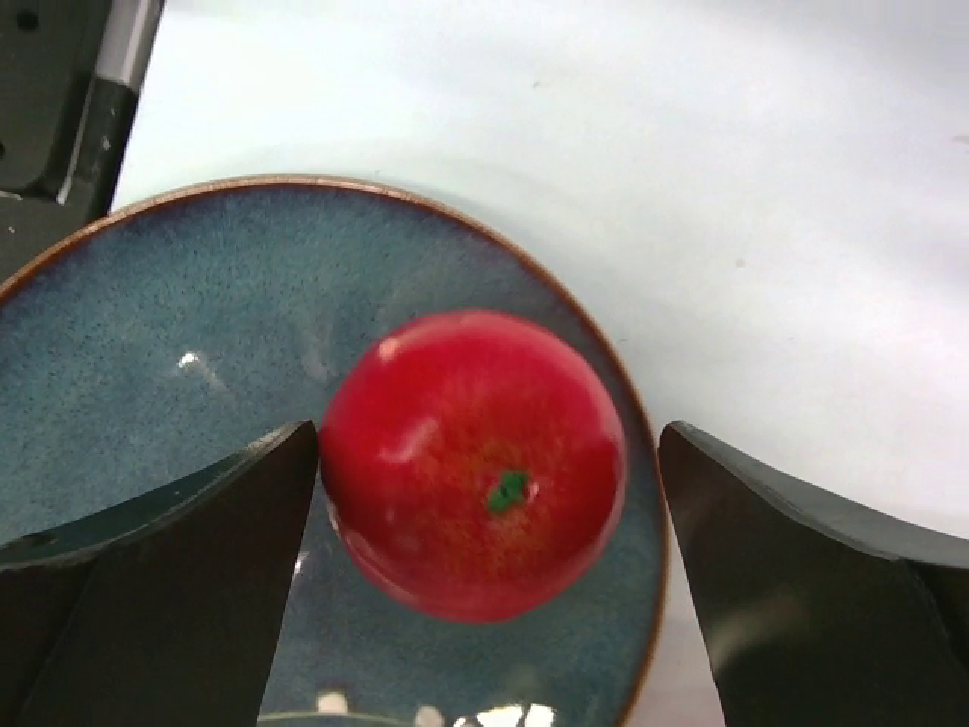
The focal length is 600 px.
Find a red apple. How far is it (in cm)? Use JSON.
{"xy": [485, 462], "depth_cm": 12.1}
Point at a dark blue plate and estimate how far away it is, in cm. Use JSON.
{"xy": [153, 332], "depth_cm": 17.4}
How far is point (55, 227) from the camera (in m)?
0.184
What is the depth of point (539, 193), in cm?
21.1
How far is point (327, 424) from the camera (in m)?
0.137
